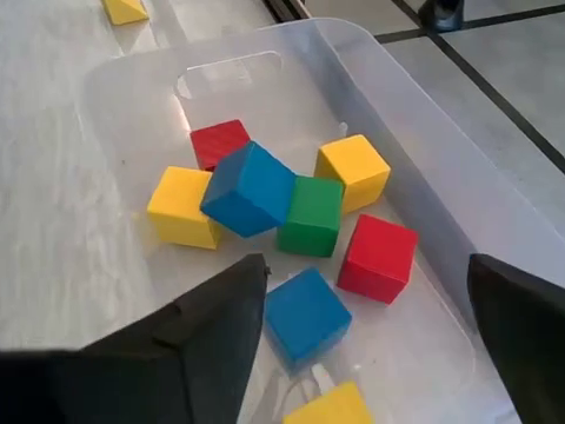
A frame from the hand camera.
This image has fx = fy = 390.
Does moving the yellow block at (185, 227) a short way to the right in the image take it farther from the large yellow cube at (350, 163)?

No

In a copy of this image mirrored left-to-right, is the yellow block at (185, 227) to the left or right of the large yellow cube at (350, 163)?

Right

